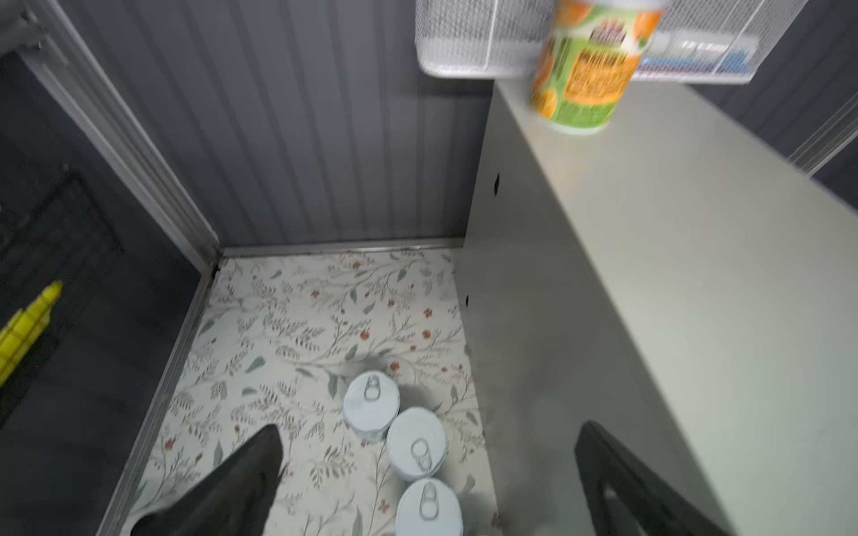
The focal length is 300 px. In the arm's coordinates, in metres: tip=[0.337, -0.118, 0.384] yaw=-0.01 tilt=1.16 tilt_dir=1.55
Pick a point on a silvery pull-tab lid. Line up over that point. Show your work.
Silvery pull-tab lid: at (430, 510)
Where the gripper would land: (416, 511)
Error right in the image ≈ 0.016 m
Error up in the image ≈ 0.000 m
Image right, in the arm's axes = (cos(yaw), sin(yaw)) = (cos(-0.01), sin(-0.01)) = (1.000, -0.010)
Image up, in the arm's axes = (-sin(yaw), cos(yaw)) = (0.010, 1.000)
Move = error right × image right + error up × image up = 0.016 × (1.000, -0.010) + 0.000 × (0.010, 1.000) = (0.016, 0.000) m
Goal = tip + move = (0.337, -0.118) + (0.016, 0.000) = (0.353, -0.118) m
Distance to move = √(0.016² + 0.000²) = 0.016 m
Lined up to begin with (within 0.02 m)? 0.016 < 0.02, so yes
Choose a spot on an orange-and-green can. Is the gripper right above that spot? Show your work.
Orange-and-green can: at (600, 36)
Where the gripper would land: (416, 511)
Error right in the image ≈ 0.117 m
Error up in the image ≈ 0.222 m
Image right, in the arm's axes = (cos(yaw), sin(yaw)) = (cos(-0.01), sin(-0.01)) = (1.000, -0.010)
Image up, in the arm's axes = (-sin(yaw), cos(yaw)) = (0.010, 1.000)
Move = error right × image right + error up × image up = 0.117 × (1.000, -0.010) + 0.222 × (0.010, 1.000) = (0.119, 0.221) m
Goal = tip + move = (0.337, -0.118) + (0.119, 0.221) = (0.456, 0.103) m
Distance to move = √(0.119² + 0.221²) = 0.251 m
Lined up (within 0.02 m)? 0.251 ≥ 0.02, so no
